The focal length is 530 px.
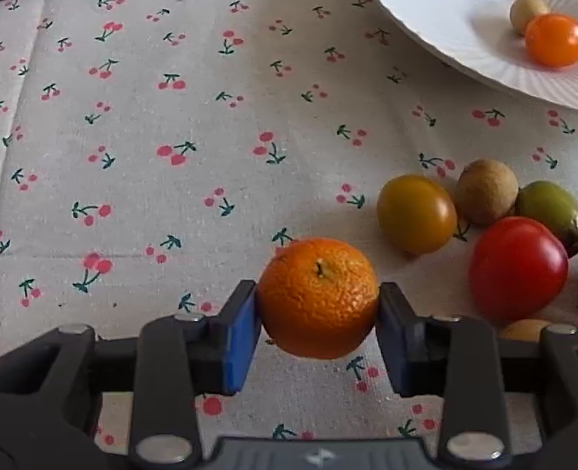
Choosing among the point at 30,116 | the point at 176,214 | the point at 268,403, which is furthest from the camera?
the point at 30,116

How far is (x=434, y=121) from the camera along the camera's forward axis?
0.808ft

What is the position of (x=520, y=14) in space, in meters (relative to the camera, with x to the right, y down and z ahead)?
(0.136, -0.127, 0.269)

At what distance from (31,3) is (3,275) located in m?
0.20

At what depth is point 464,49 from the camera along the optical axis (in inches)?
9.93

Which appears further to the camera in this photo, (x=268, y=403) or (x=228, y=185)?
(x=228, y=185)

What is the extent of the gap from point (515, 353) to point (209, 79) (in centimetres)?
21.3

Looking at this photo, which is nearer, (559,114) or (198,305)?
(198,305)

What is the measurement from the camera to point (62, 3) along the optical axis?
300 mm

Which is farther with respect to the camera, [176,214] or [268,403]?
[176,214]

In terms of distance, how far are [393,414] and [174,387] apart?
113 millimetres

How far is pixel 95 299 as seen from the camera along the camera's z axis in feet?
0.65

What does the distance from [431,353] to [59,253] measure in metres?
0.16

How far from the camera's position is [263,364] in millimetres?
185

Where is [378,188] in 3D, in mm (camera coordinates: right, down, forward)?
(38, -20, 223)

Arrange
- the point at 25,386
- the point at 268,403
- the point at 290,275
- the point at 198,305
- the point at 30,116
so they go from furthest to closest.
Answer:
the point at 30,116 > the point at 198,305 > the point at 268,403 > the point at 290,275 > the point at 25,386

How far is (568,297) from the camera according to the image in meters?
0.20

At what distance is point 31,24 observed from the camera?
0.957ft

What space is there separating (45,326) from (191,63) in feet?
0.51

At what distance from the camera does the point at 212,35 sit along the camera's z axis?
27.8cm

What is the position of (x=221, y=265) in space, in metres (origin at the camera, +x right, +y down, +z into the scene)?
(-0.026, 0.012, 0.206)

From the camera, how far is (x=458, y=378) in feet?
0.27

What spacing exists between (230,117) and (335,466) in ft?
0.68
